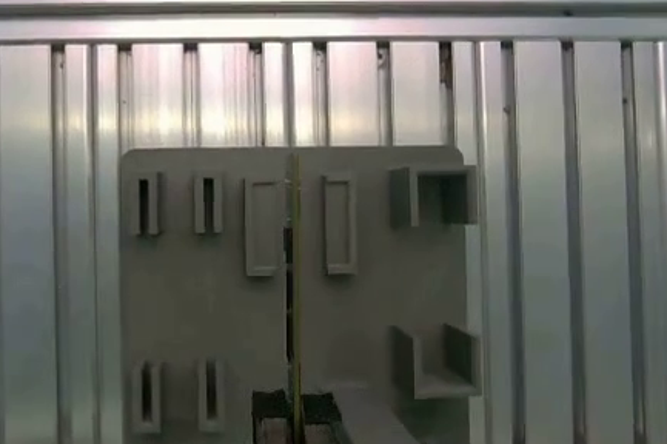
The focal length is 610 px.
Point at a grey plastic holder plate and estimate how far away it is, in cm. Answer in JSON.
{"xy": [384, 211], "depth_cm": 36.8}
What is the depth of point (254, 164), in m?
0.363
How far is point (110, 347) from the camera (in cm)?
36.4
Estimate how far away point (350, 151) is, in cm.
36.8
